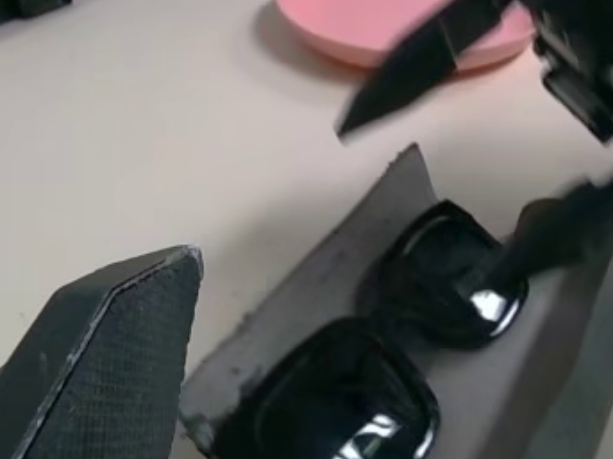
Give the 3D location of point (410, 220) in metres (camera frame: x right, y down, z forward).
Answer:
(0.043, -0.004, 0.285)

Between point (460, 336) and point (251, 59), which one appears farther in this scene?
point (251, 59)

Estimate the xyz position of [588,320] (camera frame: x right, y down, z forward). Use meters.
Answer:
(0.102, 0.033, 0.245)

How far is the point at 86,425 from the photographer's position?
0.230 ft

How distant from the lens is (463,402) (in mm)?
241

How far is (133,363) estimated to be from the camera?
3.18 inches

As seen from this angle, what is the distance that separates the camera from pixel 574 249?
0.728 feet

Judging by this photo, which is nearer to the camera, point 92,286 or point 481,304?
point 92,286

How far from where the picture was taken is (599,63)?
0.221 m

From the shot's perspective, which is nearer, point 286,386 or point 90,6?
point 286,386

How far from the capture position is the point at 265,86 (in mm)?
427

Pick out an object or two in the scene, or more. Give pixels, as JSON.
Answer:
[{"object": "glasses", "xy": [381, 367]}]

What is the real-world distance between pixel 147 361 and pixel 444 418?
0.563 ft

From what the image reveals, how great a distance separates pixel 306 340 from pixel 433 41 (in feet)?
0.398

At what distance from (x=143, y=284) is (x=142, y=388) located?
12 millimetres

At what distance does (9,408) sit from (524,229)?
0.195m

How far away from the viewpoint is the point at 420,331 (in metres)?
0.262

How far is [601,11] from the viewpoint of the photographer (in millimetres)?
214
